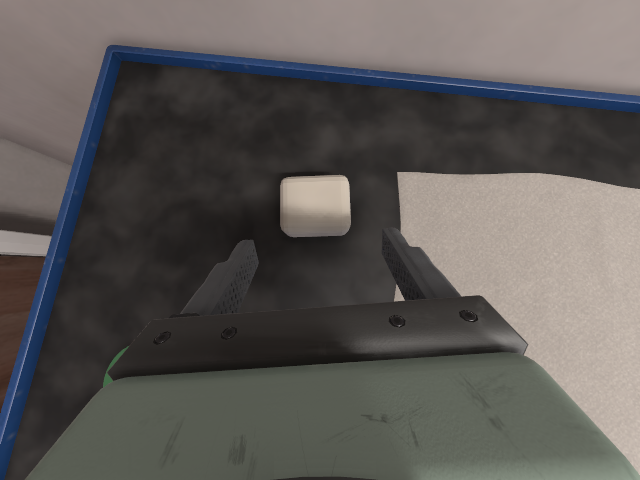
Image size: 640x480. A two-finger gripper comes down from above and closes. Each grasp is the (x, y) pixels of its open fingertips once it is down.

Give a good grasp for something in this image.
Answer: [[274, 211], [360, 209]]

